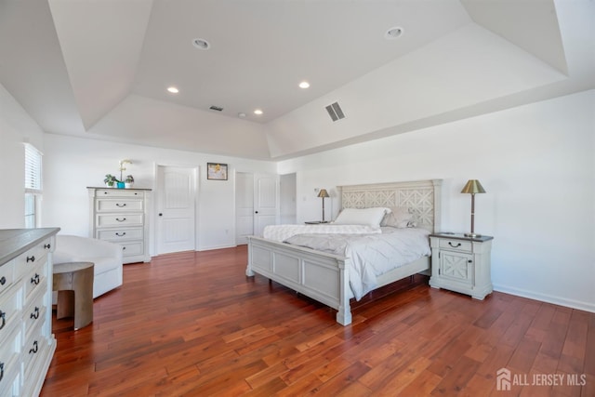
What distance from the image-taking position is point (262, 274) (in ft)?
11.9

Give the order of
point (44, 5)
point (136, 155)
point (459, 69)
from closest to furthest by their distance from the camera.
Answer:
1. point (44, 5)
2. point (459, 69)
3. point (136, 155)

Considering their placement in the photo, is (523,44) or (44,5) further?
(523,44)

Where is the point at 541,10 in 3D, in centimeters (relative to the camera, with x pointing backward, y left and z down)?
(-189, -183, -141)

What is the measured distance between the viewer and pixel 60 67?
7.02 ft

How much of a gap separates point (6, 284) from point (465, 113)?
4.43m

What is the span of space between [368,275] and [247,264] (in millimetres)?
2382

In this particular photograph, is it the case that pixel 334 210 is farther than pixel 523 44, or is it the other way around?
pixel 334 210

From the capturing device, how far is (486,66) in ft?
8.73

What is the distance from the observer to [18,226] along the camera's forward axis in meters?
2.88

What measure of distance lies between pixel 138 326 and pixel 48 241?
1.11 metres

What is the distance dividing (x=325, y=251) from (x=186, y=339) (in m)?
1.53

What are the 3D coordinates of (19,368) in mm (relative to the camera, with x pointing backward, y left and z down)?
(-1270, 1404, 858)

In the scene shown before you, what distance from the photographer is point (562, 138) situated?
2.83m

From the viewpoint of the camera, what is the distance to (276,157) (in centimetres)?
667

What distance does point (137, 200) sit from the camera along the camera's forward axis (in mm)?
4754

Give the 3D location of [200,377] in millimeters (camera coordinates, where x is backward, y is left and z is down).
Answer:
(-1715, 662, 1216)

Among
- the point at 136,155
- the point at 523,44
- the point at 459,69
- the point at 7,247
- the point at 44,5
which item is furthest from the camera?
the point at 136,155

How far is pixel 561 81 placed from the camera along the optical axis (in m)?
2.48

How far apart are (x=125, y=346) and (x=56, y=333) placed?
774 millimetres

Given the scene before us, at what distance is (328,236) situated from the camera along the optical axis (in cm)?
309

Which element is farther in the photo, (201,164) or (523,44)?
(201,164)

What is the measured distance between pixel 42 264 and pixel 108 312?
4.07 feet
